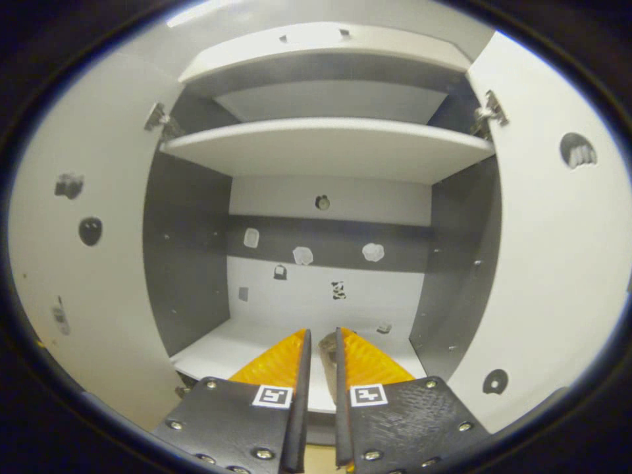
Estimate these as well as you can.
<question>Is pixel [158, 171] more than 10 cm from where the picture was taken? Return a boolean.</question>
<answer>true</answer>
